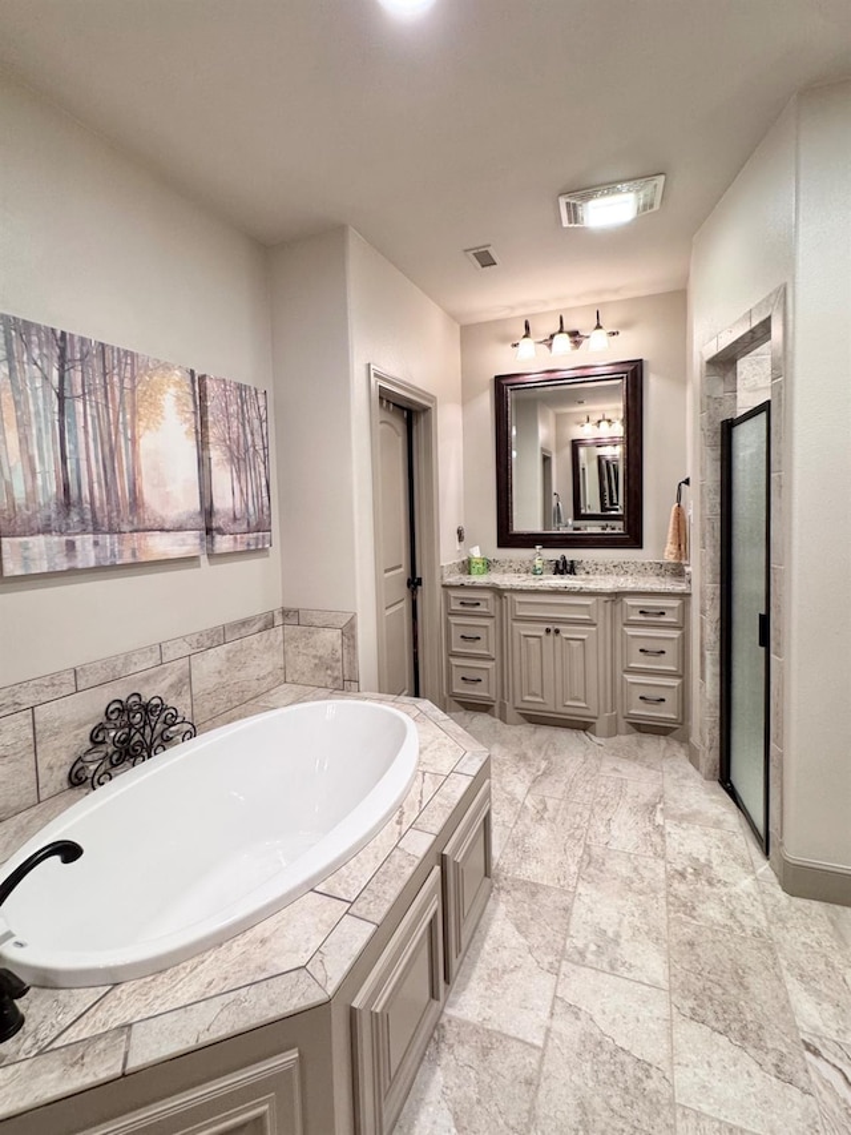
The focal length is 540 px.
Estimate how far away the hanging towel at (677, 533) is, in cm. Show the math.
Edge pixels: (676, 502), (675, 563)
Physical size ≈ 38.6 cm
Apparent size = √((676 − 675)² + (563 − 502)²) = 61 px
Depth = focal length × physical size / apparent size = 540 × 38.6 / 61 = 341.7 cm
